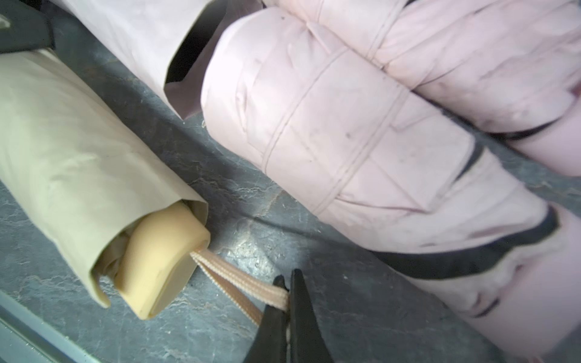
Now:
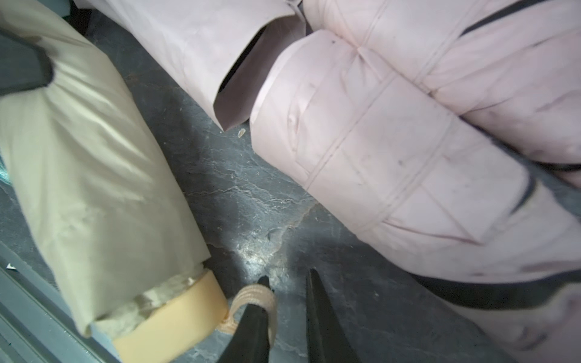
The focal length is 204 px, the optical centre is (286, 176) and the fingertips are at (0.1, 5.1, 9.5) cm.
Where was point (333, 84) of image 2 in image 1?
[279, 59]
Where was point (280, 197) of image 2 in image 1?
[246, 186]
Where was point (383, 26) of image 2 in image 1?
[332, 0]
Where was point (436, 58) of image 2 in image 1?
[385, 30]
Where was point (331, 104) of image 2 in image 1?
[278, 80]
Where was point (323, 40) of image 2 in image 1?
[270, 16]
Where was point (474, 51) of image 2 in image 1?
[420, 21]
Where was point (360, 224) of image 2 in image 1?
[316, 203]
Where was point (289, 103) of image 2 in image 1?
[236, 81]
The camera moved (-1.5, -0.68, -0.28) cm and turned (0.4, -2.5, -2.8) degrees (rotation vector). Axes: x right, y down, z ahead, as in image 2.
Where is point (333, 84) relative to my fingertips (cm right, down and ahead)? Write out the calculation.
Same point in image 1: (279, 59)
Lens distortion: small
Corrected for the turn = (279, 59) rotated by (-0.4, 2.5, 2.8) degrees = (294, 61)
Parallax in x = 294 - 333 = -39 px
Pixels from centre = 294 - 286 = 8 px
Depth = (focal length * move right - pixels from centre * move ahead) / parallax = (204 * (-1.5) - 8 * (-0.28)) / (-39) = (-306 - (-2.24)) / (-39) = -303.76 / (-39) = 7.8 cm
Right of the camera: about 1.8 cm
Down from the camera: about -3.3 cm
From the fingertips = (right, down, depth) - fingertips = (1.8, -3.3, 7.8) - (0.1, 5.1, 9.5) = (1.7, -8.4, -1.7) cm
Between the fingers? no
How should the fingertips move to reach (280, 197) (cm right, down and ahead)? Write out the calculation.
Same point in image 1: (246, 186)
Lens distortion: small
Corrected for the turn = (246, 186) rotated by (-0.4, 2.5, 2.8) degrees = (255, 186)
Parallax in x = 255 - 280 = -25 px
Pixels from centre = 255 - 286 = -31 px
Depth = (focal length * move right - pixels from centre * move ahead) / parallax = (204 * (-1.5) - (-31) * (-0.28)) / (-25) = (-306 - 8.68) / (-25) = -314.68 / (-25) = 12.6 cm
Right of the camera = (x - centre x) * depth / focal length = (280 - 286) * 12.6 / 204 = -0.4 cm
Down from the camera = (y - centre y) * depth / focal length = (197 - 176) * 12.6 / 204 = 1.3 cm
From the fingertips = (right, down, depth) - fingertips = (-0.4, 1.3, 12.6) - (0.1, 5.1, 9.5) = (-0.5, -3.8, 3.1) cm
Between the fingers? no
